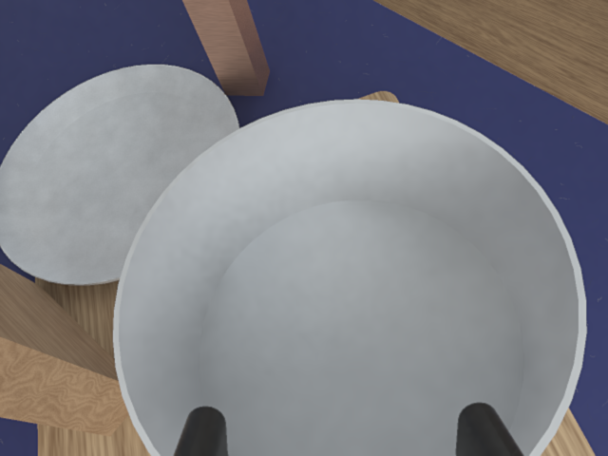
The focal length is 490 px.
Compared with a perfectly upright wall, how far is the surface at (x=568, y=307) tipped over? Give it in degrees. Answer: 0
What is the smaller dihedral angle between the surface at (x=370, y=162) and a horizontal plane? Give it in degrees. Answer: 90
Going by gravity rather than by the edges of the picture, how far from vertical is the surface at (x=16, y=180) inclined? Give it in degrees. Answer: 65
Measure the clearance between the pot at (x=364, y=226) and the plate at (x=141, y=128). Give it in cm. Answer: 4
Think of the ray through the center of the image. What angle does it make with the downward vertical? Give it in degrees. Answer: 30
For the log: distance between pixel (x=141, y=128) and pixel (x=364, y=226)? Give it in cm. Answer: 26
